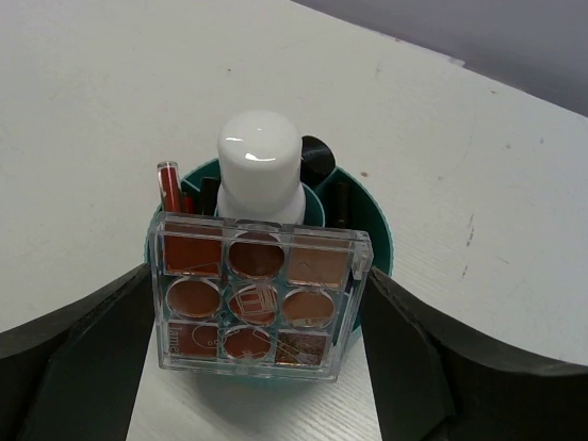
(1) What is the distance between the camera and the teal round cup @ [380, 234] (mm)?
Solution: 269
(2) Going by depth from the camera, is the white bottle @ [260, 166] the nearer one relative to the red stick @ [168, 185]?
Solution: yes
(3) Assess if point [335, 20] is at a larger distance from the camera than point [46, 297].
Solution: yes
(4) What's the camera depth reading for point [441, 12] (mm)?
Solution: 513
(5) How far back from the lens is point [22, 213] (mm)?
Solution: 362
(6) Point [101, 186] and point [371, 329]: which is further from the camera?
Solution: point [101, 186]
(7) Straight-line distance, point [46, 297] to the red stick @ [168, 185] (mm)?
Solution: 158
